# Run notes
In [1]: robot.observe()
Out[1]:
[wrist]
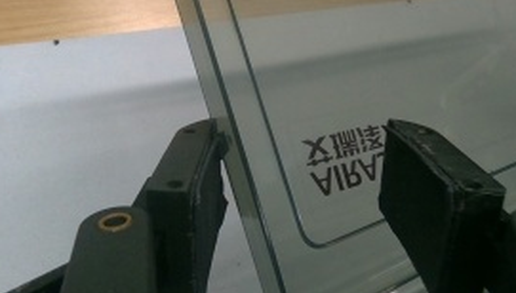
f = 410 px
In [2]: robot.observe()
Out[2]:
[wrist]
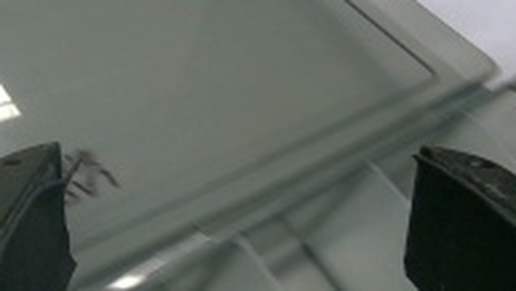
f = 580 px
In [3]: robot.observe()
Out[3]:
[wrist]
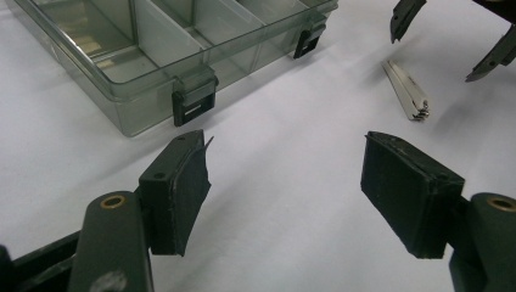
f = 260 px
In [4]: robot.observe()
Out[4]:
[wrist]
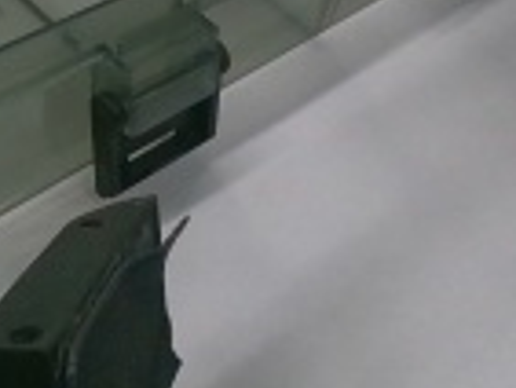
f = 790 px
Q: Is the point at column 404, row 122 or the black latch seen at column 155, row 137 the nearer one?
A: black latch seen at column 155, row 137
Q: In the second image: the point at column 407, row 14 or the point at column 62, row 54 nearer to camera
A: point at column 62, row 54
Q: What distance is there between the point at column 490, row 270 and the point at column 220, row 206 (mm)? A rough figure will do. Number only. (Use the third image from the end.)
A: 114
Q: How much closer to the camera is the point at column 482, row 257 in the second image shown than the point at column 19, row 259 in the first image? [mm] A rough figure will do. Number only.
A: 43
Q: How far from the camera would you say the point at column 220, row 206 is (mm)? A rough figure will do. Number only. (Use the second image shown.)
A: 179
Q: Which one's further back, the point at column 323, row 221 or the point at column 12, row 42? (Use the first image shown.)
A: point at column 12, row 42
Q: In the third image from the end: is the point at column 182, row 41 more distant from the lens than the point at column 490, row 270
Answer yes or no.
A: yes
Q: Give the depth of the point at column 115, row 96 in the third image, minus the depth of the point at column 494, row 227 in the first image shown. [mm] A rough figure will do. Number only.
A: 37
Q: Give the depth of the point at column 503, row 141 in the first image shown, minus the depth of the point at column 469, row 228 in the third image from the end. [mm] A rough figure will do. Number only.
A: 99
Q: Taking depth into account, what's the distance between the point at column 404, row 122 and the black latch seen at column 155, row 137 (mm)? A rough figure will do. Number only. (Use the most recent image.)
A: 63
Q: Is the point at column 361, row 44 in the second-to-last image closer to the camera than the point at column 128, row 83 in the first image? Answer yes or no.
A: no
